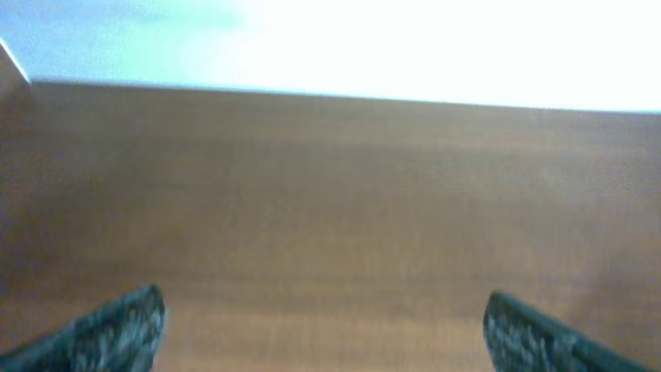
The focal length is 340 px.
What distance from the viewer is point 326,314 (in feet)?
1.112

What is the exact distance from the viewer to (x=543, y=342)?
7.2 centimetres

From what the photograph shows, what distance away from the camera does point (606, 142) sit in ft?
1.847

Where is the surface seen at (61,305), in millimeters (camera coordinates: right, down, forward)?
(-269, 118, 331)

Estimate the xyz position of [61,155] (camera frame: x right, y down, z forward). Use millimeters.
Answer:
(-387, -45, 476)

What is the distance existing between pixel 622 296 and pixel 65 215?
2.149 feet

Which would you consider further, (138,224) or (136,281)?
(138,224)

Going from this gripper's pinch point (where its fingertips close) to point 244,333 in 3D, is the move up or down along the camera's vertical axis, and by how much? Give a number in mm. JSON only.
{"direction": "down", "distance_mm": 107}

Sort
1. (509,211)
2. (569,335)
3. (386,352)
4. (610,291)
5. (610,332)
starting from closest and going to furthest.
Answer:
(569,335)
(386,352)
(610,332)
(610,291)
(509,211)

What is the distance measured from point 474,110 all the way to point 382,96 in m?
0.168

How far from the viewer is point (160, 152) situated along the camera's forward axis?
49.2 centimetres

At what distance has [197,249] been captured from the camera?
1.255 feet

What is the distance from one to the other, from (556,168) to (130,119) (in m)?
0.677

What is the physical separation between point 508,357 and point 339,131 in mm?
480

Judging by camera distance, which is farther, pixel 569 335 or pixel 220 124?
pixel 220 124

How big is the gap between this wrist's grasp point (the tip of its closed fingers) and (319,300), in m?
0.267

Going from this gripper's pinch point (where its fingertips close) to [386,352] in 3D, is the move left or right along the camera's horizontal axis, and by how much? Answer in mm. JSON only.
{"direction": "right", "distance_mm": 54}

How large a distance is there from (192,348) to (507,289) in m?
0.330

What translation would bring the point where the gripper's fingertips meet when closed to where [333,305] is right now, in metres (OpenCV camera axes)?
(0.003, 0.088, 0.251)

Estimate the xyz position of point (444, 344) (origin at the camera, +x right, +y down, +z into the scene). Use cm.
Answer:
(11.0, 15.3, 32.4)

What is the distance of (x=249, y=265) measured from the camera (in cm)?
37.2

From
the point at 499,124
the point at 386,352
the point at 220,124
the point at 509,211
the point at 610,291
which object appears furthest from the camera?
the point at 499,124

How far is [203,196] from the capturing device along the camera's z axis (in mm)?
437

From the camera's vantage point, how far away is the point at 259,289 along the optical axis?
354 mm

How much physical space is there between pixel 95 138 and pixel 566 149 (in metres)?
0.743

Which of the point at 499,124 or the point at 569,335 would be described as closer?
the point at 569,335

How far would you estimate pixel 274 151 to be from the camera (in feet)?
1.655
